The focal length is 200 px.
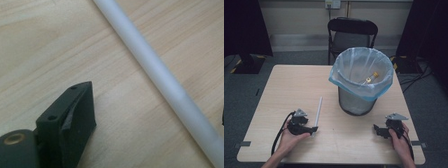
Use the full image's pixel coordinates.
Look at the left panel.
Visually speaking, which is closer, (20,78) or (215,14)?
(20,78)

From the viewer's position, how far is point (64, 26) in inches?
5.22

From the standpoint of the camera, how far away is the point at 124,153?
10.2 centimetres

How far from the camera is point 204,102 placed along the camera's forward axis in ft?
0.383

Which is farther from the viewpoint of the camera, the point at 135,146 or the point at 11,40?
the point at 11,40

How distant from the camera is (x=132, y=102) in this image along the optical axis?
0.114m

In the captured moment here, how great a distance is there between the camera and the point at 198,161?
0.336 ft

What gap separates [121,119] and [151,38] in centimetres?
6.2

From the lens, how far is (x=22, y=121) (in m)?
0.106

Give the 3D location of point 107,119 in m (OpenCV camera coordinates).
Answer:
(-0.002, 0.019, 0.109)

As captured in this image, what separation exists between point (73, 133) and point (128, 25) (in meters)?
0.083

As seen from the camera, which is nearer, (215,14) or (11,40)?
(11,40)

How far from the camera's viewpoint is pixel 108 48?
128 millimetres

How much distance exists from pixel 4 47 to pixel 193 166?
127 mm

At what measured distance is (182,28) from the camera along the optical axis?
0.461 feet

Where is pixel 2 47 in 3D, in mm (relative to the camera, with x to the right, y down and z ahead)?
(-63, -22, 123)

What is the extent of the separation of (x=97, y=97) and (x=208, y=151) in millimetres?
69
